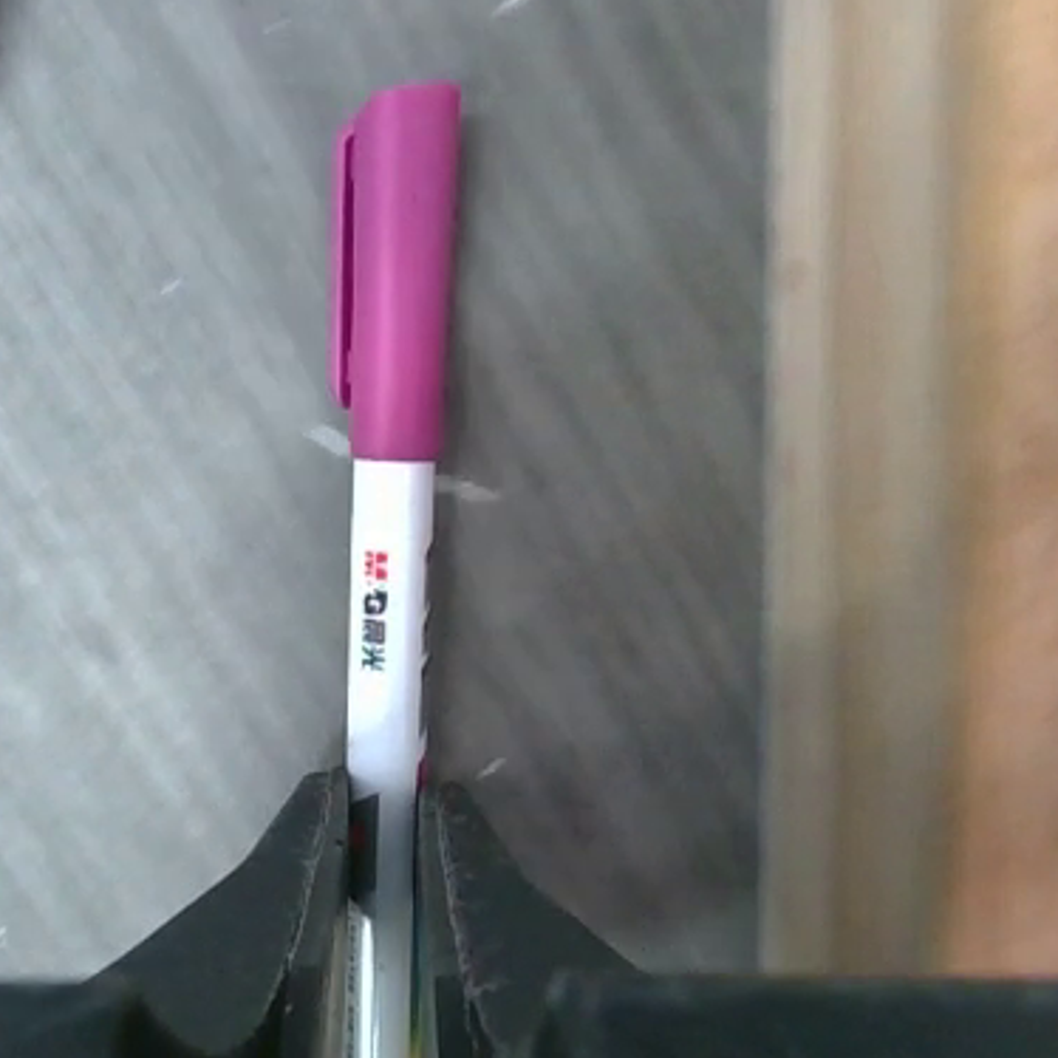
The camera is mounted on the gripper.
In this picture, how far from the camera is the magenta cap at (400, 145) (millimeters)?
120 millimeters.

How long is the magenta cap at (400, 145) (millimeters)?
40 millimeters.

